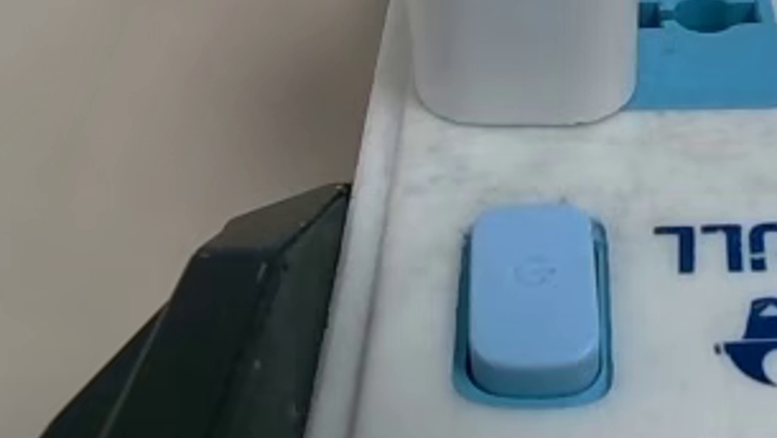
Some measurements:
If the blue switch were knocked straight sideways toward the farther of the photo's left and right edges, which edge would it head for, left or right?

left

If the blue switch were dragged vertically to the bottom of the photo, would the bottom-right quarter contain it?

yes

